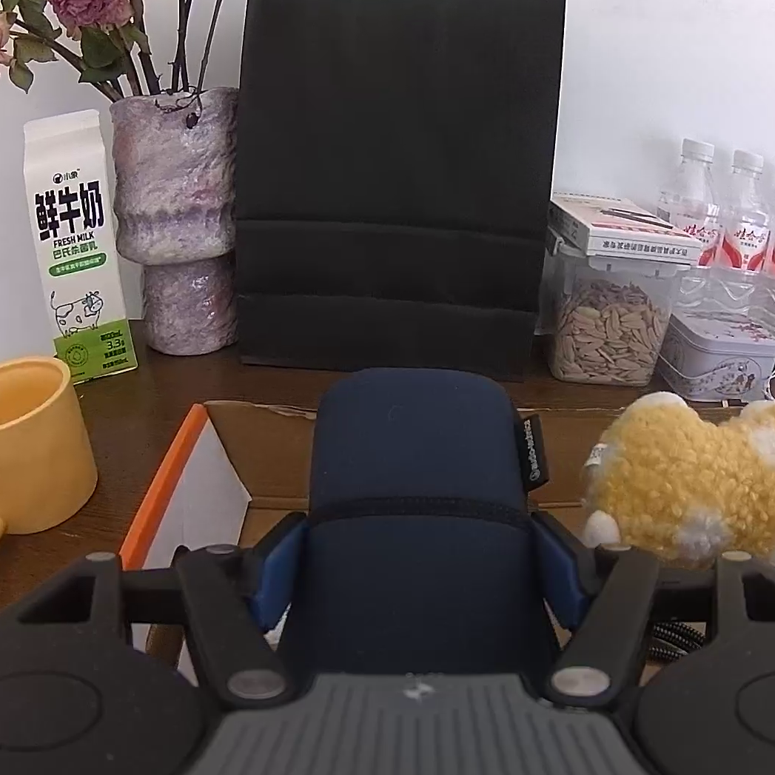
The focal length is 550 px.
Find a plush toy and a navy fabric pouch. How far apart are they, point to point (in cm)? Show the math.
Plush toy: pixel (712, 477), depth ~ 14.4 cm
Navy fabric pouch: pixel (416, 477), depth ~ 13.8 cm
Gap across the image ~ 8.7 cm
Depth gap = 14.4 - 13.8 = 0.6 cm
Distance = sqrt(gap across the image**2 + depth gap**2) = sqrt(8.7**2 + 0.6**2) = 8.7 cm
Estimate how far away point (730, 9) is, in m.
0.40
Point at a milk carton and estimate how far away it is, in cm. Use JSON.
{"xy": [75, 240], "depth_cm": 37.5}
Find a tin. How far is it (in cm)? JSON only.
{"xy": [719, 351], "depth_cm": 43.5}
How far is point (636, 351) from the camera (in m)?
0.46
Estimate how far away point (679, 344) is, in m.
0.46
